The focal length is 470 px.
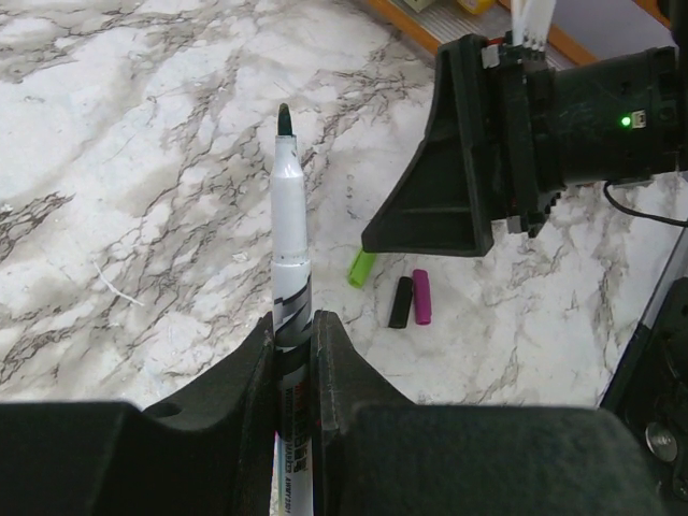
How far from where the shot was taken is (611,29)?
56.1 cm

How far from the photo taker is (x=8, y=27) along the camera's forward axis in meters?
0.330

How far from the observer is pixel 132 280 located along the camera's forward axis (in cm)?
28.6

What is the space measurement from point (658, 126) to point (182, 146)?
289 mm

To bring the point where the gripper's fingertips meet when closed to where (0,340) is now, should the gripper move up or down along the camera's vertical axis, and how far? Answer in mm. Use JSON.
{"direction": "down", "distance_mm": 25}

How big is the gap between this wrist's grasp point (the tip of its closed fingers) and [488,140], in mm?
132

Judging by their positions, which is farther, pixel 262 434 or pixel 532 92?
pixel 532 92

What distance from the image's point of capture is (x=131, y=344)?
27.0 cm

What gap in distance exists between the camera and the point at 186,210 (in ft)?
1.050

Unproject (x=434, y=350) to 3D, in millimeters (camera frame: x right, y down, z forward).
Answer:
(66, 69, 345)

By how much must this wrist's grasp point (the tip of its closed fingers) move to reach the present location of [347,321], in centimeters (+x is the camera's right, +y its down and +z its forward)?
(1.7, 2.5, 18.1)

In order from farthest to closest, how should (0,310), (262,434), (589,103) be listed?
(0,310) → (589,103) → (262,434)

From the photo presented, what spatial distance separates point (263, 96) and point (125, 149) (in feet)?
0.413

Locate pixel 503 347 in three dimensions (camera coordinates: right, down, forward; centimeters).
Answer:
(12.4, 7.0, 36.9)

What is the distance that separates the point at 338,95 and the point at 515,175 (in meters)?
0.244

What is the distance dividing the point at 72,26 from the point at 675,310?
58.3 cm

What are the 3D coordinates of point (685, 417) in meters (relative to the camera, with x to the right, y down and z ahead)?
(0.283, 0.133, 0.396)

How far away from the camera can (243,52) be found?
0.403 metres

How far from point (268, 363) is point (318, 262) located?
0.240m

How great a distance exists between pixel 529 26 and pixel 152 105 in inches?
10.33

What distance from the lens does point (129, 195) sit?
309 millimetres

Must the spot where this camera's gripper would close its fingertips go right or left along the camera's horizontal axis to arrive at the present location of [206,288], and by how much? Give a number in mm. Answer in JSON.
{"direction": "left", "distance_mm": 76}

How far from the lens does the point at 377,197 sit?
1.274 feet

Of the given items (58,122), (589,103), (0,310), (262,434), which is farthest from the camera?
(58,122)

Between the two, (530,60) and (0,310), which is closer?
(530,60)

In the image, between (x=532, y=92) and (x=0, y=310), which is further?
(x=0, y=310)

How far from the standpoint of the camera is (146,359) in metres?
0.270
